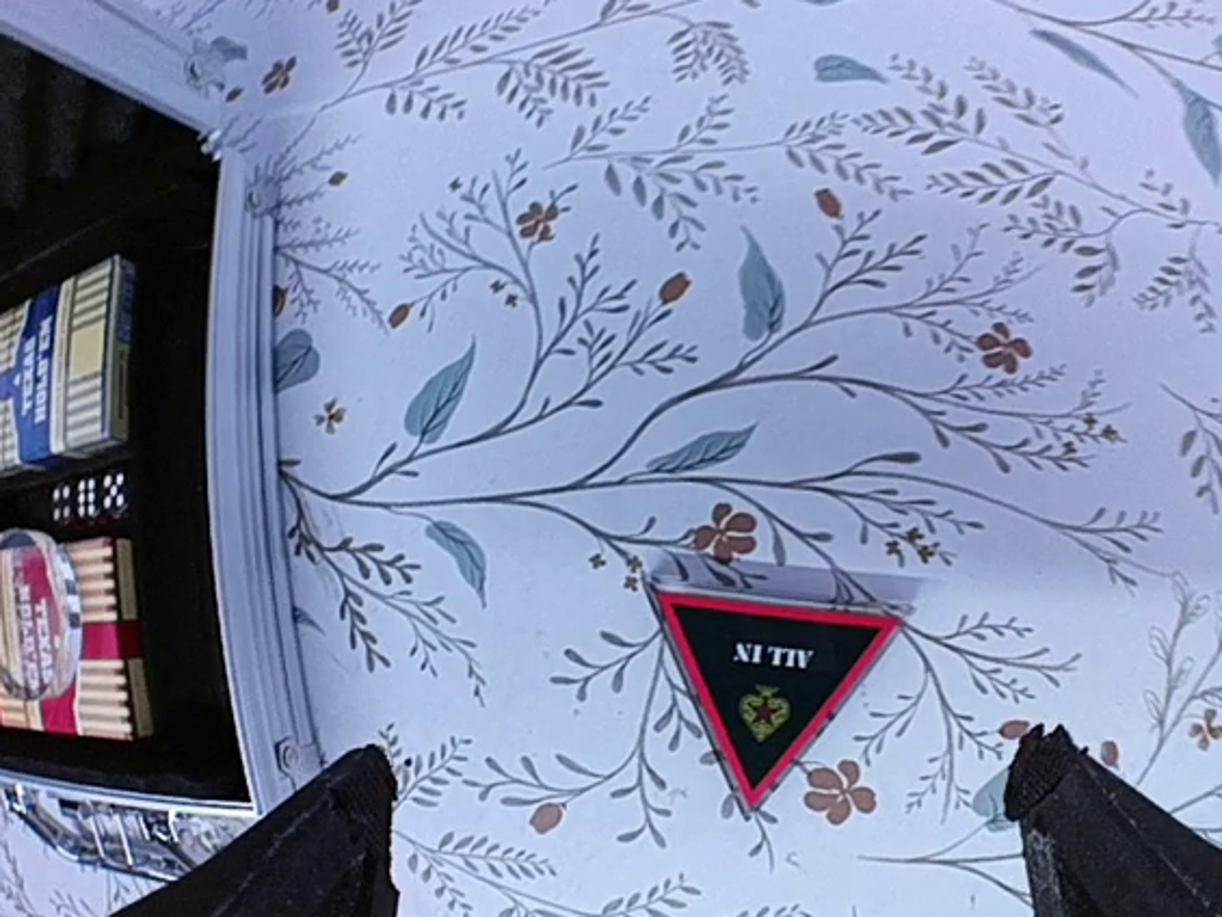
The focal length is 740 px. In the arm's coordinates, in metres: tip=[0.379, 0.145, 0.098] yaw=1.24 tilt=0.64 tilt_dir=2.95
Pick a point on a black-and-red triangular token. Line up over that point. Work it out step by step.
Black-and-red triangular token: pixel (771, 669)
Going straight down, the gripper lands at: (738, 695)
Error right in the picture ≈ 0.007 m
Error up in the picture ≈ 0.007 m
Picture right, in the arm's axes = (cos(yaw), sin(yaw)) = (cos(1.24), sin(1.24)) = (0.325, 0.946)
Picture up, in the arm's axes = (-sin(yaw), cos(yaw)) = (-0.946, 0.325)
Move = error right × picture right + error up × picture up = 0.007 × (0.325, 0.946) + 0.007 × (-0.946, 0.325) = (-0.004, 0.009) m
Goal = tip + move = (0.379, 0.145) + (-0.004, 0.009) = (0.375, 0.154) m
Length of the move = √((-0.004)² + 0.009²) = 0.010 m
Lined up before the move (within 0.02 m)? 0.010 < 0.02, so yes
